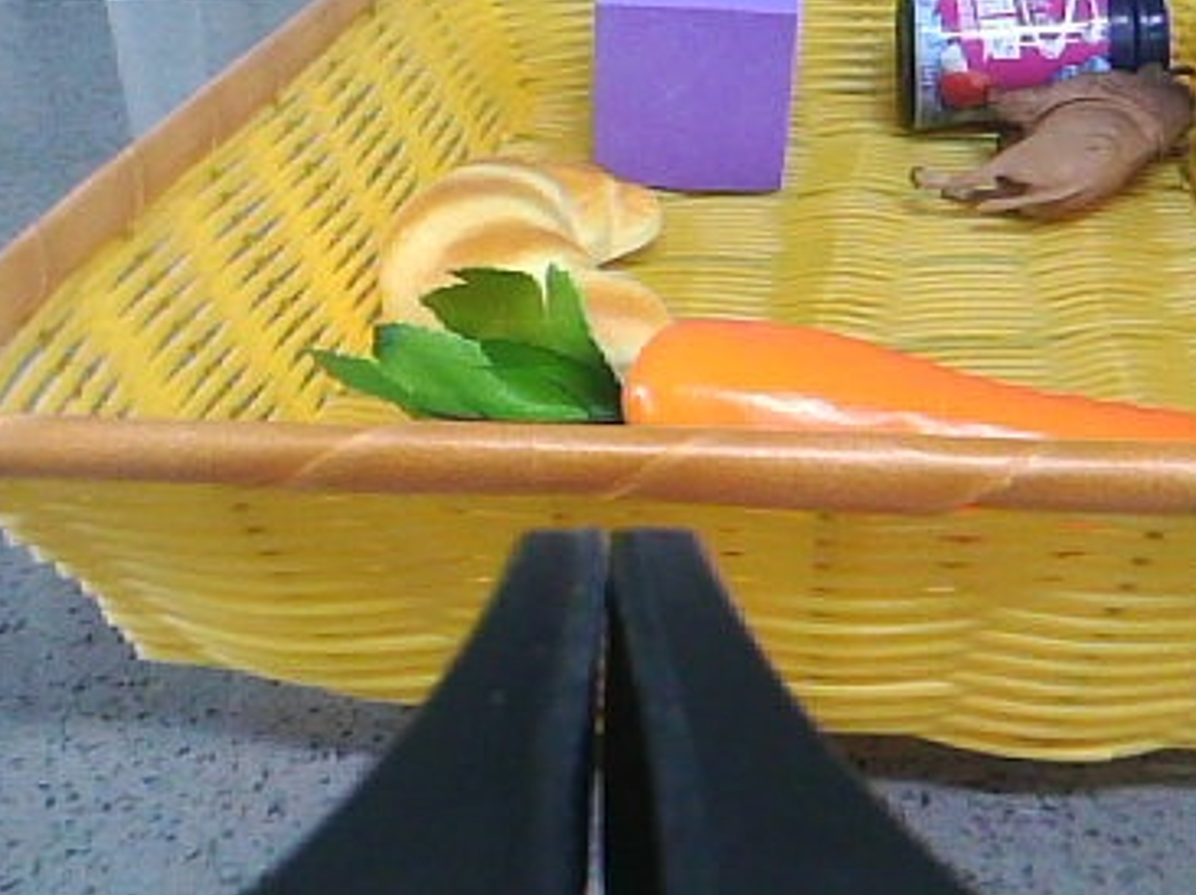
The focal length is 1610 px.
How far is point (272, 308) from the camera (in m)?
0.356
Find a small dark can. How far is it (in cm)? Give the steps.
Position in the image: (1034, 34)
Edges: (896, 59), (1170, 40)
Size in pixels = sqrt((1170 - 896)^2 + (59 - 40)^2) = 275 px
True size: about 8.2 cm
Depth = focal length * true size / size in pixels = 1610 * 8.2 / 275 = 48.0 cm
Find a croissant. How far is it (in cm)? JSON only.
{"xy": [517, 233], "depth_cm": 36.7}
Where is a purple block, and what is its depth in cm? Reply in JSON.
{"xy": [697, 66], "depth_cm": 46.5}
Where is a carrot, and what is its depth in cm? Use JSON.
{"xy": [910, 383], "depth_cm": 29.9}
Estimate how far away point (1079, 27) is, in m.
0.495
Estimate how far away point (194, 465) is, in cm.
21.4
